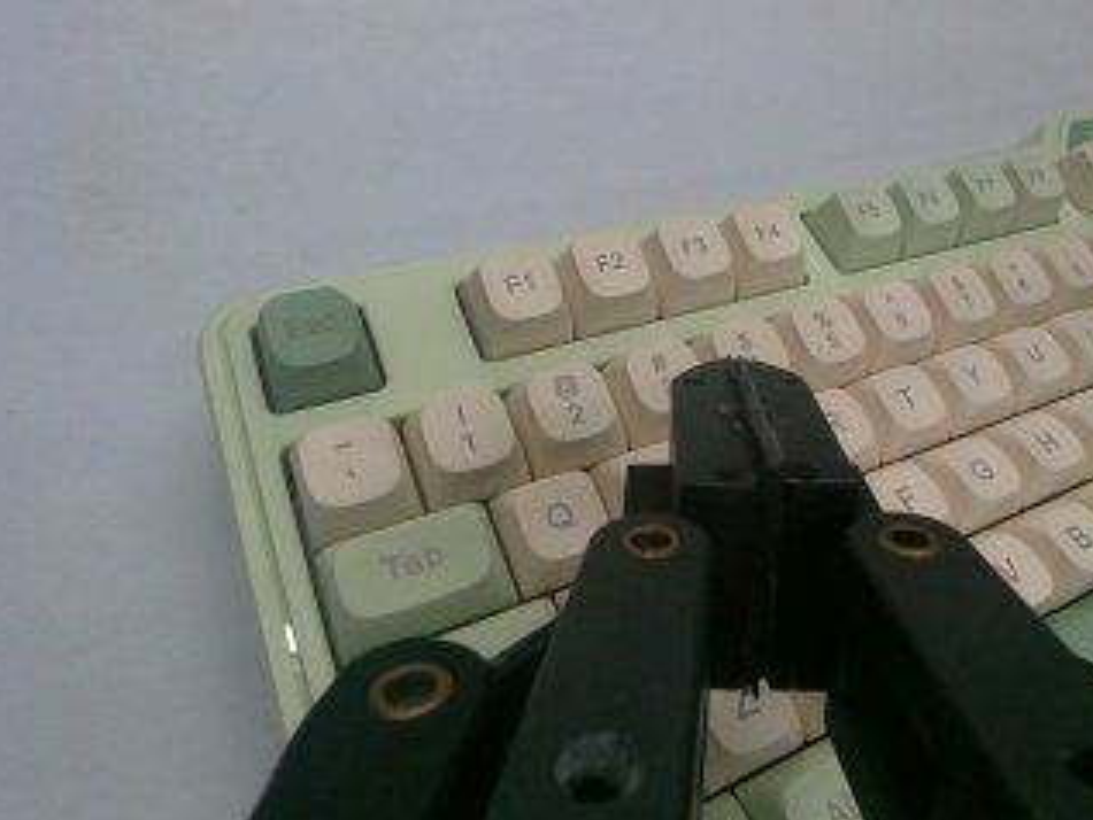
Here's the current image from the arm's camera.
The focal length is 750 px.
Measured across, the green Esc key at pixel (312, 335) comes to 18mm.
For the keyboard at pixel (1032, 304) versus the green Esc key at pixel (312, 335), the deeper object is the keyboard.
